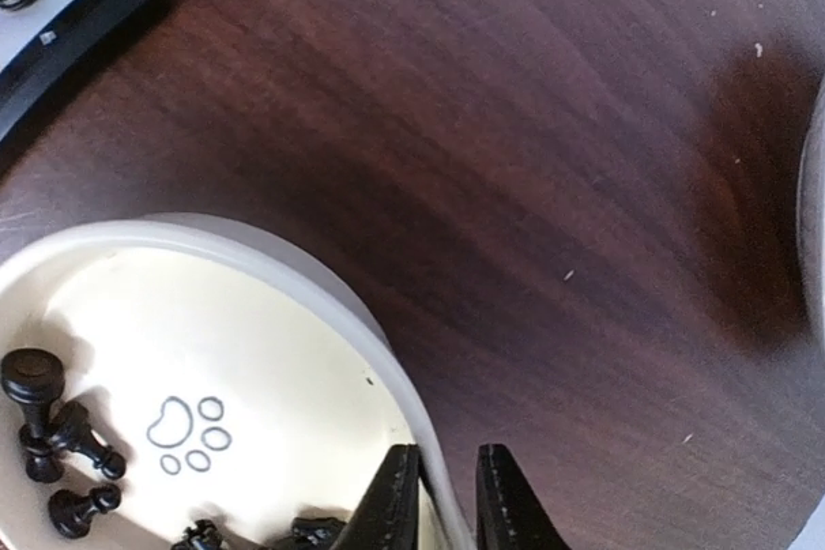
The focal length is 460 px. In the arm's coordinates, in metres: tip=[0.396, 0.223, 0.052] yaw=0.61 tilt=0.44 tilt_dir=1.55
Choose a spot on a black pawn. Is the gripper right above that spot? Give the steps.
Black pawn: pixel (98, 503)
Going straight down, the gripper lands at: (449, 466)
Offset right in the picture ≈ -0.097 m
Offset up in the picture ≈ -0.024 m
Picture right, in the arm's axes = (cos(yaw), sin(yaw)) = (cos(0.61), sin(0.61)) = (0.820, 0.573)
Picture up, in the arm's axes = (-sin(yaw), cos(yaw)) = (-0.573, 0.820)
Move = offset right * picture right + offset up * picture up = -0.097 * (0.820, 0.573) + (-0.024) * (-0.573, 0.820) = (-0.066, -0.075) m
New position = tip + move = (0.396, 0.223) + (-0.066, -0.075) = (0.330, 0.148) m
Length of the move = sqrt((-0.066)^2 + (-0.075)^2) = 0.100 m
Lined up (within 0.02 m)? 0.100 >= 0.02, so no
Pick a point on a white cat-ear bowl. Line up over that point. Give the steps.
White cat-ear bowl: pixel (198, 321)
Going straight down, the gripper lands at: (449, 466)
Offset right in the picture ≈ -0.055 m
Offset up in the picture ≈ 0.031 m
Picture right, in the arm's axes = (cos(yaw), sin(yaw)) = (cos(0.61), sin(0.61)) = (0.820, 0.573)
Picture up, in the arm's axes = (-sin(yaw), cos(yaw)) = (-0.573, 0.820)
Move = offset right * picture right + offset up * picture up = -0.055 * (0.820, 0.573) + 0.031 * (-0.573, 0.820) = (-0.063, -0.006) m
New position = tip + move = (0.396, 0.223) + (-0.063, -0.006) = (0.333, 0.217) m
Length of the move = sqrt((-0.063)^2 + (-0.006)^2) = 0.063 m
Already lined up (within 0.02 m)? 0.063 >= 0.02, so no
